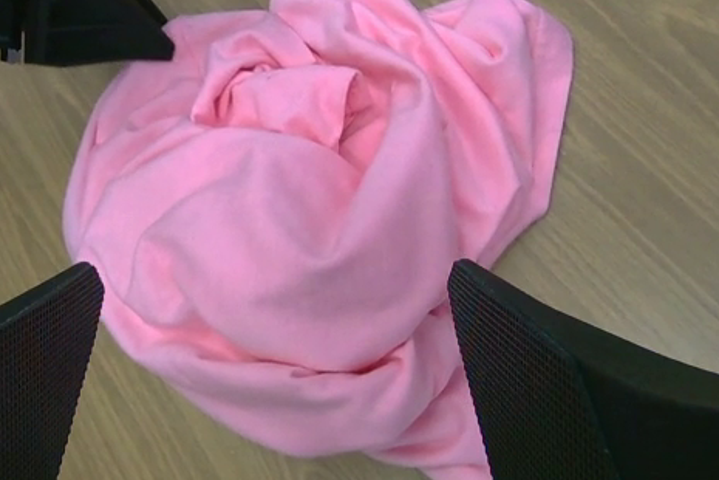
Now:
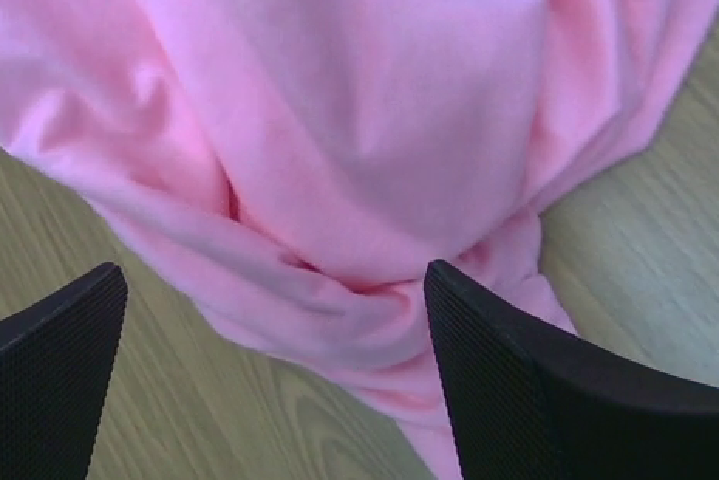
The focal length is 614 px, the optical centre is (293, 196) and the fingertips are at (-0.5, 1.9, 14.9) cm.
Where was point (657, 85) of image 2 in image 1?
[541, 165]
